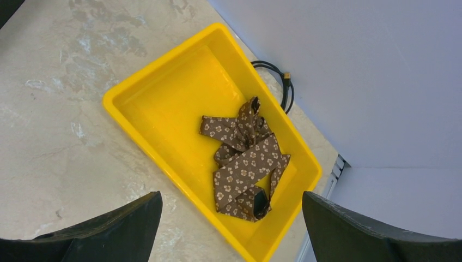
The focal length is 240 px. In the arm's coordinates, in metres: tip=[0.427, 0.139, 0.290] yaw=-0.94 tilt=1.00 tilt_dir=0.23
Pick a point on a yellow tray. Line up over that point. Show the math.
Yellow tray: pixel (199, 82)
Spot straight below the gripper: (142, 180)
Error right in the picture ≈ 0.093 m
Error up in the picture ≈ 0.180 m
Picture right, in the arm's axes = (cos(yaw), sin(yaw)) = (cos(-0.94), sin(-0.94)) = (0.590, -0.808)
Picture up, in the arm's axes = (-sin(yaw), cos(yaw)) = (0.808, 0.590)
Move = error right × picture right + error up × picture up = 0.093 × (0.590, -0.808) + 0.180 × (0.808, 0.590) = (0.200, 0.031) m
Target = tip + move = (0.427, 0.139) + (0.200, 0.031) = (0.627, 0.170) m
Distance to move = √(0.200² + 0.031²) = 0.202 m
Lined up already (within 0.02 m)? 0.202 ≥ 0.02, so no
